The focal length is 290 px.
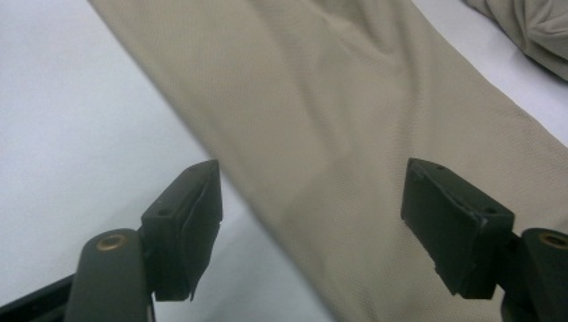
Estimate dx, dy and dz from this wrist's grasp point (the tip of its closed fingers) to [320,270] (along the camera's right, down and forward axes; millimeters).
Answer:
(6, 39, 9)

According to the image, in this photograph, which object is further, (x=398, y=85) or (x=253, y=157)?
(x=398, y=85)

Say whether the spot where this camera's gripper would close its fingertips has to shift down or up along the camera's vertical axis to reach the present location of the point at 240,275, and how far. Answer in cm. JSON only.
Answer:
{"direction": "down", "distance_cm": 3.9}

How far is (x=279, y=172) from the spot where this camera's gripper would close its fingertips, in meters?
0.03

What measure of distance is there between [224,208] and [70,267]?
0.06m

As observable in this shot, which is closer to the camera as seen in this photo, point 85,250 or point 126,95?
point 85,250

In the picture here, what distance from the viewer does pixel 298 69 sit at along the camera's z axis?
0.18 m

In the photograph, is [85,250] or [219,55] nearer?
[85,250]

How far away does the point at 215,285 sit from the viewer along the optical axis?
0.12 m

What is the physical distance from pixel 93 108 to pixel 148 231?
0.12m

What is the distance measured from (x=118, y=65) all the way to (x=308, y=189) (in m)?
0.13

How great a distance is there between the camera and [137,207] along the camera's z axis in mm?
128

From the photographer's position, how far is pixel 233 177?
14.0cm

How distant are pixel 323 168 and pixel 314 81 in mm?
59

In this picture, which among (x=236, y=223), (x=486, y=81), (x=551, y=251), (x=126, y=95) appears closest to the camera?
(x=551, y=251)

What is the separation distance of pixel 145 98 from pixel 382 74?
14.0 cm

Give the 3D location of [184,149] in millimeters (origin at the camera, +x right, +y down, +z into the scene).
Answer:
(-50, -6, 144)

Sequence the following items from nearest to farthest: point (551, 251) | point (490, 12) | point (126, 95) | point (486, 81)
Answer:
point (551, 251) → point (126, 95) → point (486, 81) → point (490, 12)

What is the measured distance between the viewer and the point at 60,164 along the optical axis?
13.4 cm

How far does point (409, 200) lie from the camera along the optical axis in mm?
97

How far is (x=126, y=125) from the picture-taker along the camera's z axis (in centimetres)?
14.8

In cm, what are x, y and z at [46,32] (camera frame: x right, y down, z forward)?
(-14.3, -7.7, 17.3)

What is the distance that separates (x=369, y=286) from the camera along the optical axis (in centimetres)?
12.2

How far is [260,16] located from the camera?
0.20 m

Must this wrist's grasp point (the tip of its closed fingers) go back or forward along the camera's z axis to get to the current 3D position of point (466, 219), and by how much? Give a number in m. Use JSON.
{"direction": "back", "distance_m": 0.045}

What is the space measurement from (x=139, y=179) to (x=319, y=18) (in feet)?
0.52

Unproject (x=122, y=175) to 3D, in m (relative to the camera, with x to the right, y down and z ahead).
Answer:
(-0.075, 0.006, 0.135)
